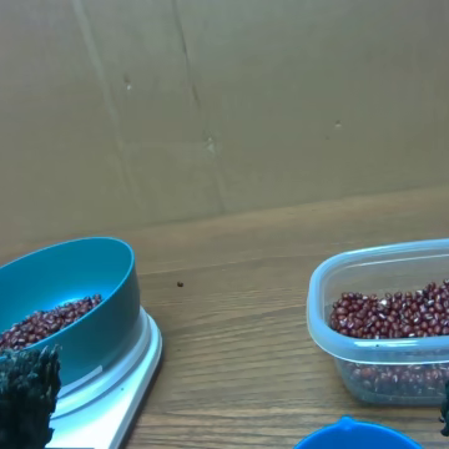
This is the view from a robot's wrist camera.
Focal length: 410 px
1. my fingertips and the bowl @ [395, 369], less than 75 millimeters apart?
no
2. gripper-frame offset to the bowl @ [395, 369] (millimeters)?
The TCP reaches the bowl @ [395, 369] after a tool-frame translation of 84 millimeters right, 116 millimeters down and 119 millimeters forward.
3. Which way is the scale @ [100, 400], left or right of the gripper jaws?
For the scale @ [100, 400], it's left.
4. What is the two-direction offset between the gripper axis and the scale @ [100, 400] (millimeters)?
Move the gripper 123 millimeters left and 183 millimeters down.
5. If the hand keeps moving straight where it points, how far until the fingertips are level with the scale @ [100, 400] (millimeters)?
Around 153 millimeters to go.
